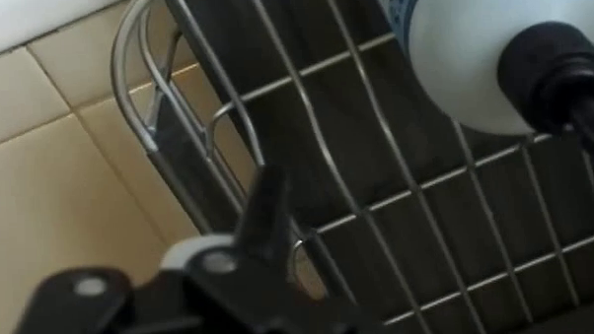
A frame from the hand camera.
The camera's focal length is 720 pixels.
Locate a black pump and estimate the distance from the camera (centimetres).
[553, 74], 18 centimeters

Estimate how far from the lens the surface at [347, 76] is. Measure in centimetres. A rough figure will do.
About 35 centimeters.

